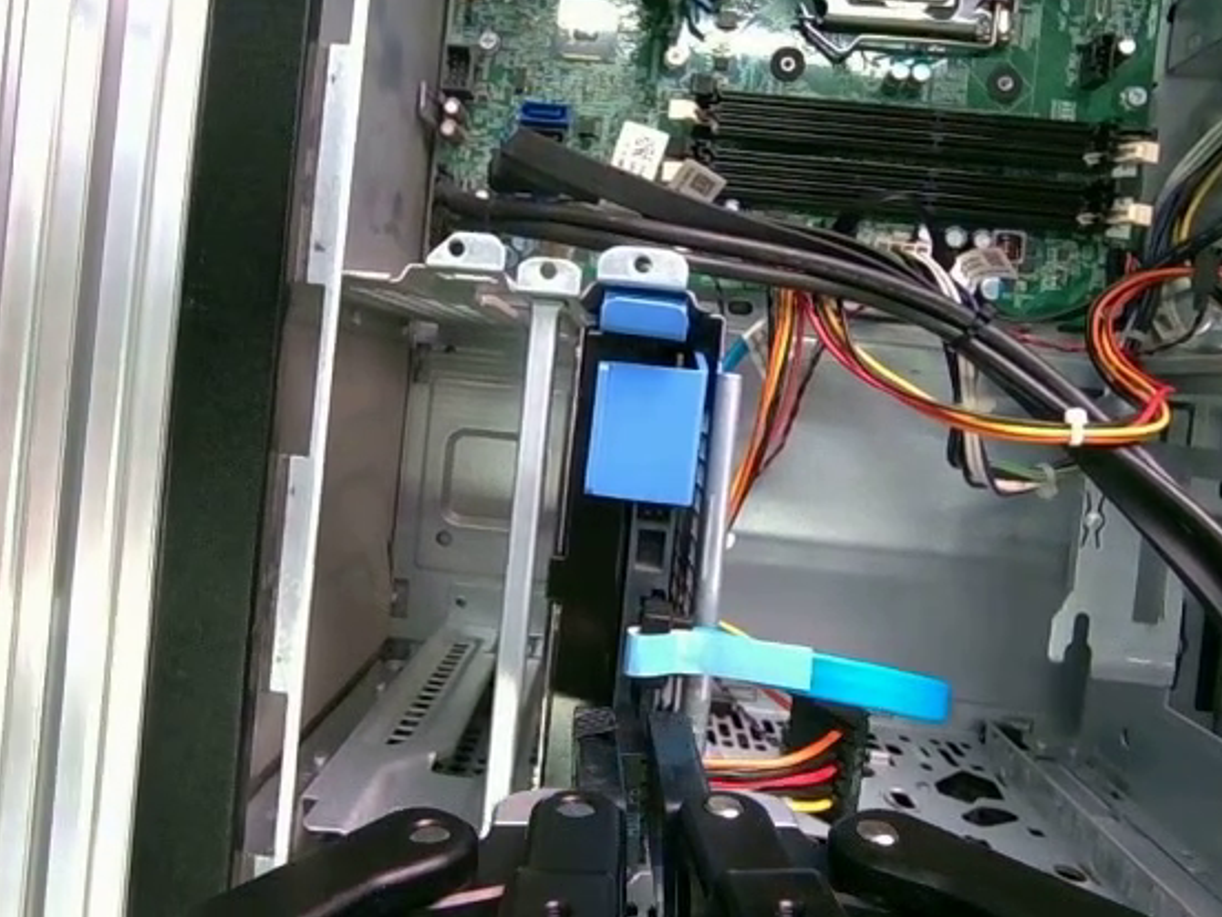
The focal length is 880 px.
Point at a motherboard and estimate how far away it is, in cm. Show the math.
Position in the image: (897, 49)
Edge pixels: (451, 28), (1149, 92)
Span in the image = sqrt((1149 - 451)^2 + (92 - 28)^2) = 701 px
Real span ≈ 24.4 cm
Distance = focal length * real span / span in the image = 880 * 24.4 / 701 = 30.6 cm
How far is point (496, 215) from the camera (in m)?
0.264
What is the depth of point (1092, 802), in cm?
27.3
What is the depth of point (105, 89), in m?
0.337
